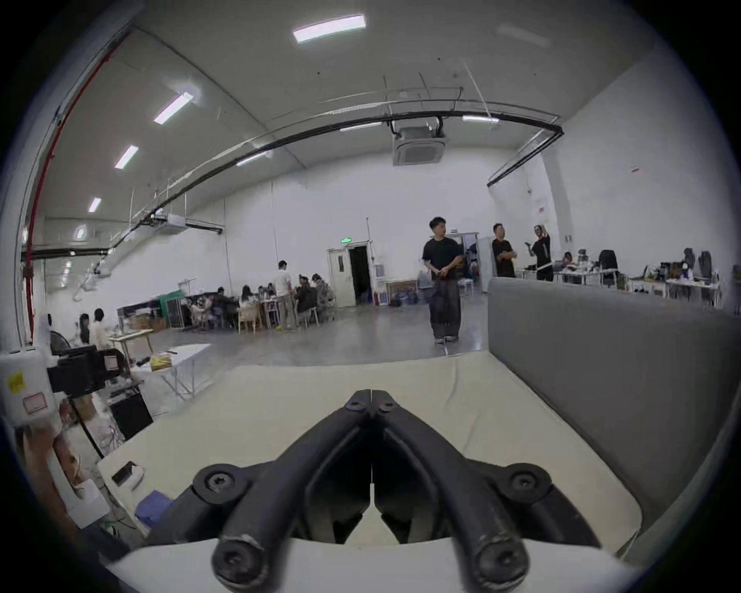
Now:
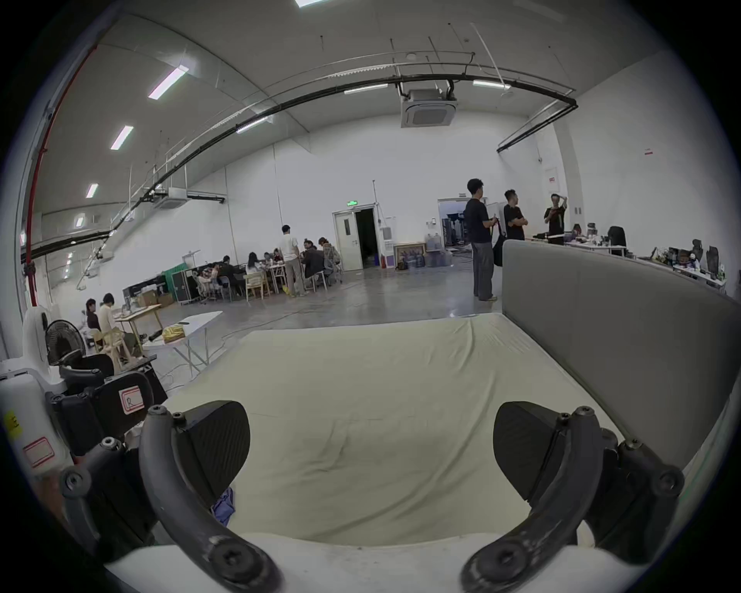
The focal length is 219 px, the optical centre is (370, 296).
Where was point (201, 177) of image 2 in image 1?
[200, 207]
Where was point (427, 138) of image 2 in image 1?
[419, 175]
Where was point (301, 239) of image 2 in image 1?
[294, 275]
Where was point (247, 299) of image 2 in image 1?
[240, 331]
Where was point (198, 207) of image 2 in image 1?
[196, 235]
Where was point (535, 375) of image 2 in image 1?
[518, 413]
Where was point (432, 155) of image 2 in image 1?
[424, 192]
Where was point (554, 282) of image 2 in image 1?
[536, 319]
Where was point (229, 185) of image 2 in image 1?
[227, 216]
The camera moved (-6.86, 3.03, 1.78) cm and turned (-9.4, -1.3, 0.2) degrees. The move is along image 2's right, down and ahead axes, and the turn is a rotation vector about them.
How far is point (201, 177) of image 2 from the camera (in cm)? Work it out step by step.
In image 1: (200, 207)
Lens distortion: too large to triangulate
Depth by eye ≈ 670.4 cm
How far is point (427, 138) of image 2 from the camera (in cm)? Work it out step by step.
In image 1: (419, 175)
Lens distortion: too large to triangulate
Depth by eye ≈ 582.5 cm
